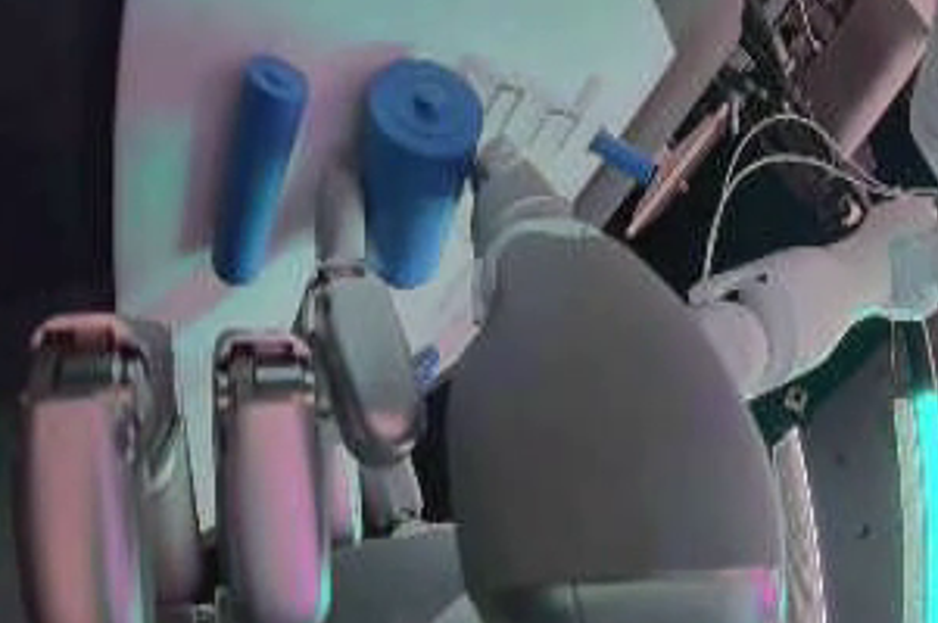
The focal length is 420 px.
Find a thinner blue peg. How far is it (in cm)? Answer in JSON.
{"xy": [263, 166], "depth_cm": 8.7}
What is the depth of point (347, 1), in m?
0.091
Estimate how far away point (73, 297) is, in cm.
8.8
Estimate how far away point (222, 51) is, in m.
0.077
